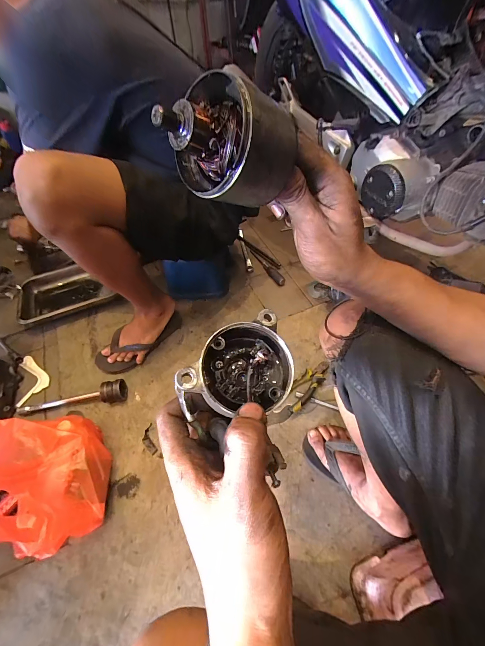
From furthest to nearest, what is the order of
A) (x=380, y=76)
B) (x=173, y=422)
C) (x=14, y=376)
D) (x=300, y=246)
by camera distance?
(x=14, y=376)
(x=380, y=76)
(x=300, y=246)
(x=173, y=422)

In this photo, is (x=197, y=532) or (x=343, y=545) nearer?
(x=197, y=532)

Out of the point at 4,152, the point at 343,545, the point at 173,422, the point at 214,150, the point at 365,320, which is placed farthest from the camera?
the point at 4,152

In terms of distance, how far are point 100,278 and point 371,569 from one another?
0.739 metres

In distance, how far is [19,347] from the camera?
870mm

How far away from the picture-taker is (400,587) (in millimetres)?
416

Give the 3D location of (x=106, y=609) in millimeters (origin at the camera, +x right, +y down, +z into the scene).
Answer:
(-243, 513, 511)

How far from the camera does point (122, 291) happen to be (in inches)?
25.48

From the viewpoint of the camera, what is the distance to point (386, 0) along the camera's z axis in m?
0.635

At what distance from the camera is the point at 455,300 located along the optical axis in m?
0.290

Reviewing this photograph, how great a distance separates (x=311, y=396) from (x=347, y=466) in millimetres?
174

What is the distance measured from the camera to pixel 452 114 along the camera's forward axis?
1.993 ft

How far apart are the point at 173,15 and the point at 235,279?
203.4 cm

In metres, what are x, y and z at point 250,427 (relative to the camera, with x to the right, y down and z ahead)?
(0.004, 0.055, 0.149)

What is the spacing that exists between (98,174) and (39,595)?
0.756 meters

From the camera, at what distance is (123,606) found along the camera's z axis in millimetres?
511

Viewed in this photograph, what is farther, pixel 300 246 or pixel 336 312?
pixel 336 312

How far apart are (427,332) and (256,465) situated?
0.242 metres

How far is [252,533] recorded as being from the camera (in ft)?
0.448

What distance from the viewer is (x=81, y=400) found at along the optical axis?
745mm

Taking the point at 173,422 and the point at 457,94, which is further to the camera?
the point at 457,94

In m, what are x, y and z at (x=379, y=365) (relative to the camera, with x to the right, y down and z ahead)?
(0.147, 0.046, 0.307)

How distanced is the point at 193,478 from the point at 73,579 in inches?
23.98
